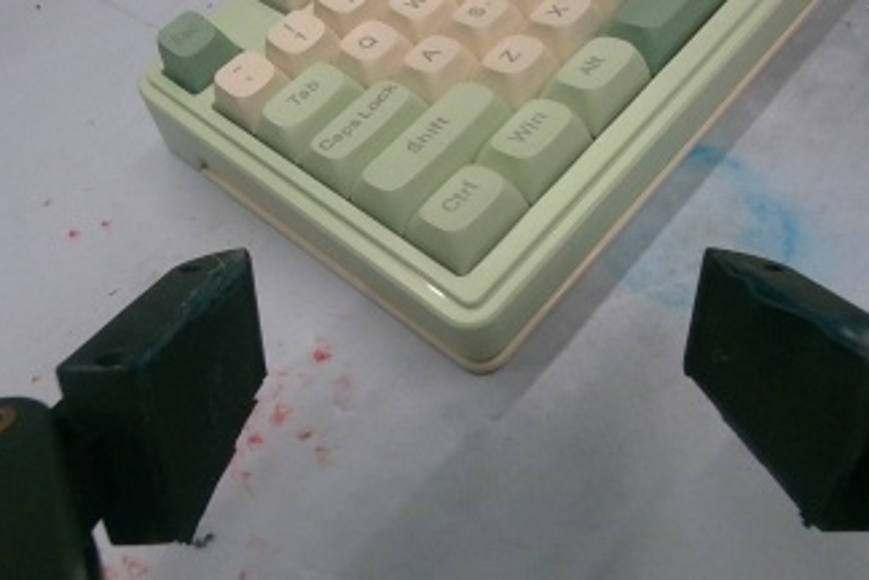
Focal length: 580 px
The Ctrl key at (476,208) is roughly 1 inch across.
